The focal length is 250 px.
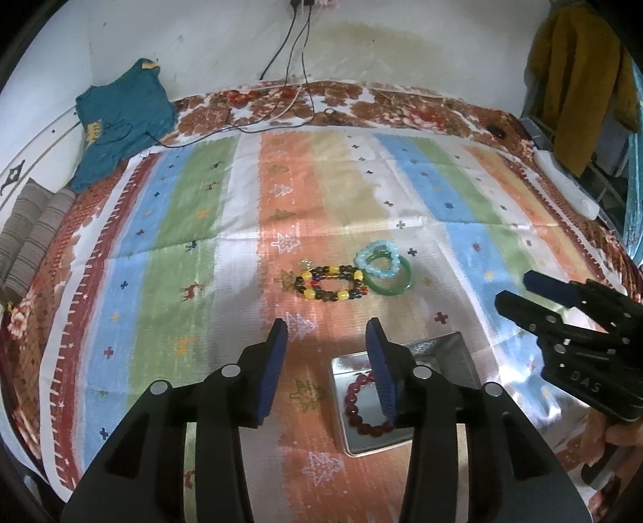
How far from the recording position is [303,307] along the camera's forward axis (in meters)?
0.300

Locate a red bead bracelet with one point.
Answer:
[358, 406]

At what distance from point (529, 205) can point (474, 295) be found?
47.4cm

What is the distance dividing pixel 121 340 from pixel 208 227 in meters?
0.226

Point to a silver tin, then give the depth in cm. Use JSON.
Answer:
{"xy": [462, 354], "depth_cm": 21.2}

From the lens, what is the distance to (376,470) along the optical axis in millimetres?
179

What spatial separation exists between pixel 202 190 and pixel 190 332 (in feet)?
0.965

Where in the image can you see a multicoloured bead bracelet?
[330,282]

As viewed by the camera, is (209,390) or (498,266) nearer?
(209,390)

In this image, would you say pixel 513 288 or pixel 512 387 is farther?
pixel 513 288

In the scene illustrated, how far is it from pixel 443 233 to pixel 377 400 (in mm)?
298

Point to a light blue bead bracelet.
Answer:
[380,260]

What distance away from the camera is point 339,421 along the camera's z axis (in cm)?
17.0

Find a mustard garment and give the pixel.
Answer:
(579, 81)

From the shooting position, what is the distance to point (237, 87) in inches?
29.11

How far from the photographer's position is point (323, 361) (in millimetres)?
262

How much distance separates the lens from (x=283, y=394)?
227mm

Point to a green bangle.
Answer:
(392, 280)

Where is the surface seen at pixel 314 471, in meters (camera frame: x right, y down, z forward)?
(-0.011, 0.199, 0.176)

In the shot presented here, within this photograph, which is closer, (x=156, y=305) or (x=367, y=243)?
(x=156, y=305)

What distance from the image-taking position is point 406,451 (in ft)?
0.628

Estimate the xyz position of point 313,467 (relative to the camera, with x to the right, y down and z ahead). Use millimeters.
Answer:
(-12, 195, 180)

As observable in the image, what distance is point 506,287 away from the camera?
1.119 feet
